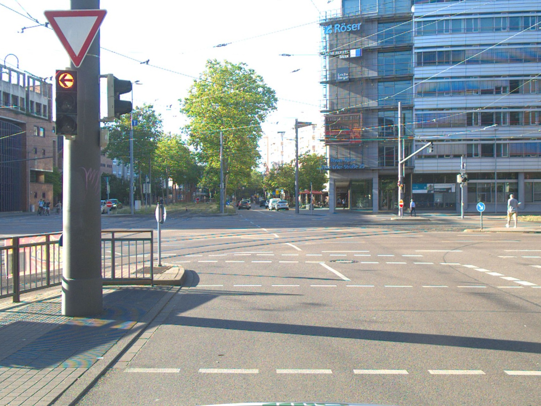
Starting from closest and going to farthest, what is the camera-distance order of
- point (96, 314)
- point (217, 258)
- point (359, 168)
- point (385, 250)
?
point (96, 314) → point (217, 258) → point (385, 250) → point (359, 168)

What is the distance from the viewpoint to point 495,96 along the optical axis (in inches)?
2323

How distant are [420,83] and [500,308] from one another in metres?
55.7

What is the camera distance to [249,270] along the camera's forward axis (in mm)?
12302

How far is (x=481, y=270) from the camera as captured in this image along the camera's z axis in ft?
41.3

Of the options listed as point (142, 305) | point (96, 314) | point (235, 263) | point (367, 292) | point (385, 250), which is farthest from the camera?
point (385, 250)

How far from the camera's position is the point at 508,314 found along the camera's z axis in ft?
24.8

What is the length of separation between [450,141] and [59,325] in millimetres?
57877

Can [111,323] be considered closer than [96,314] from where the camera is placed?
Yes

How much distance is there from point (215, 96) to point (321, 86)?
13.3m

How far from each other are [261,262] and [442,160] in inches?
1965

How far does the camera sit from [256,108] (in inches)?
2605

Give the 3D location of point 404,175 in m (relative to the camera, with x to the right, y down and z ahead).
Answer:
(16.56, -3.22, 67.08)

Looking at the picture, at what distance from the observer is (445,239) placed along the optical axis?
2144cm

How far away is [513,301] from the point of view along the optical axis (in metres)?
8.58

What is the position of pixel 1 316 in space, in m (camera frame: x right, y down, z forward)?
(-3.61, 1.45, 7.37)

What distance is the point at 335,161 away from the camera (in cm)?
6310

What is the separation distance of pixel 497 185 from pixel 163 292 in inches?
2462

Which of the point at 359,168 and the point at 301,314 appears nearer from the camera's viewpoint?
the point at 301,314

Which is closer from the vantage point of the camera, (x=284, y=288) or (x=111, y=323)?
(x=111, y=323)

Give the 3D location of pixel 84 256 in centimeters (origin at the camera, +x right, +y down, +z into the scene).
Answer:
(-249, 68, 734)

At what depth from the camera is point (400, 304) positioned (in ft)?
27.0

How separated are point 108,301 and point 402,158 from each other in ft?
175
